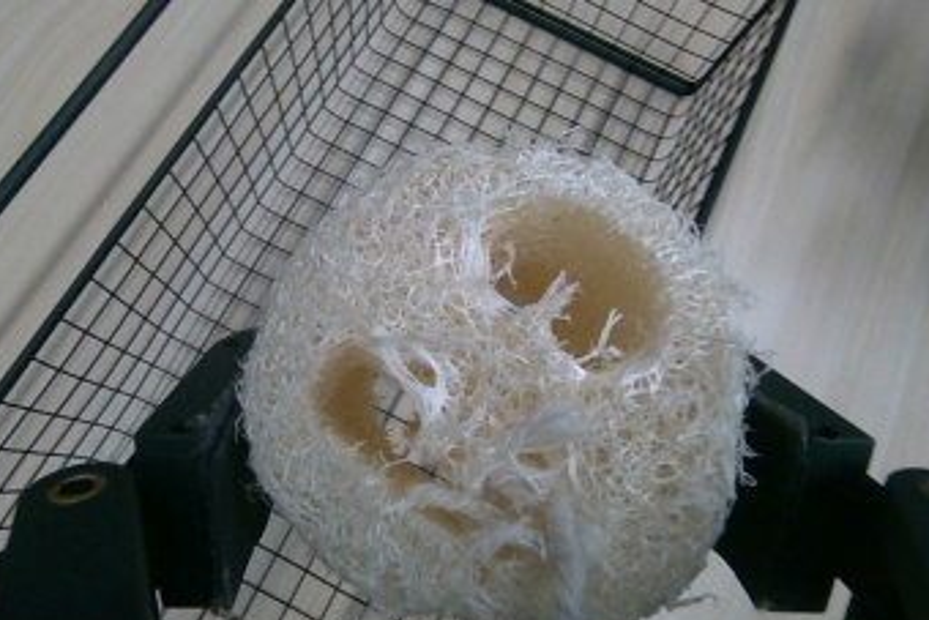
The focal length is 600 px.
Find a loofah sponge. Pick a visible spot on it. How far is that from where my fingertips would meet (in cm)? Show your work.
Where the fingertips would meet: pixel (468, 367), depth: about 11.4 cm
Loofah sponge: pixel (501, 375), depth: about 6.6 cm
Forward = object depth - fingertip depth = 6.6 - 11.4 = -4.8 cm
Right of the fingertips: about 0.0 cm
Down from the fingertips: about -0.2 cm
Straight-line distance = sqrt(forward^2 + right^2 + down^2) = sqrt((-4.8)^2 + 0.0^2 + (-0.2)^2) = 4.8 cm
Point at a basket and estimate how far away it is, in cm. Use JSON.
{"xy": [367, 77], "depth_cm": 27.1}
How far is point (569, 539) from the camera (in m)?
0.062
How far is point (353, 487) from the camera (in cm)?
6.5
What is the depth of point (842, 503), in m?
0.069
